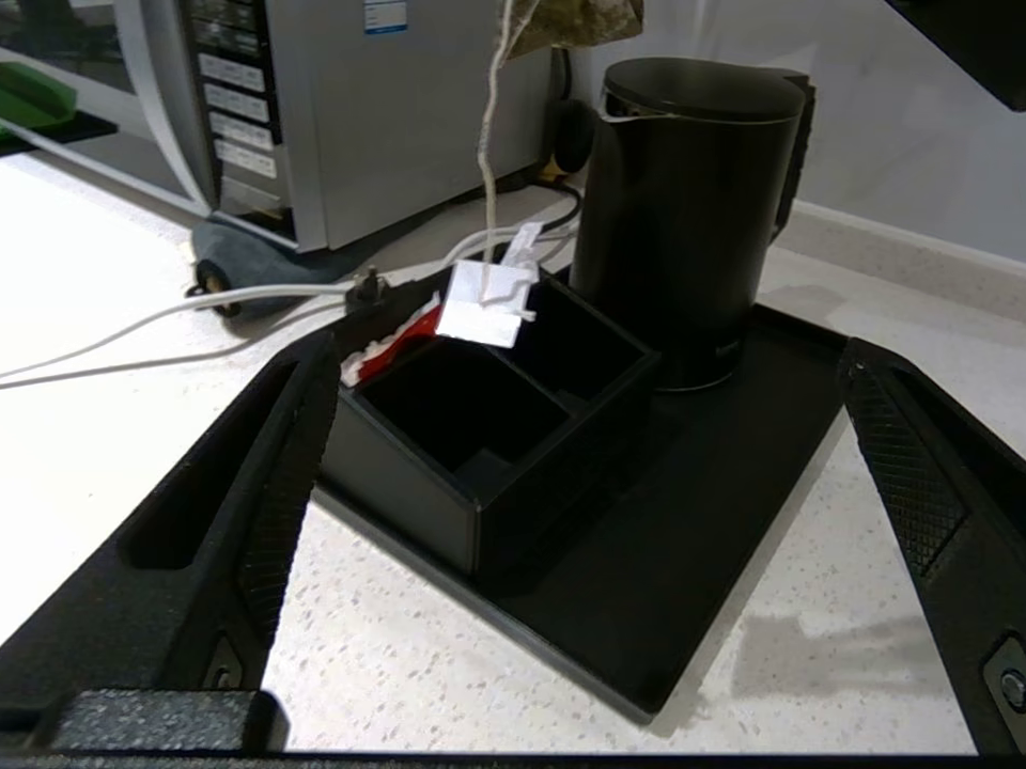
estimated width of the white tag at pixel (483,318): 4 centimetres
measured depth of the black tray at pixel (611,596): 32 centimetres
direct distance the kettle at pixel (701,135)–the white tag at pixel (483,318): 16 centimetres
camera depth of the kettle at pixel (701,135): 37 centimetres
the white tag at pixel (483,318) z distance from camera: 36 centimetres
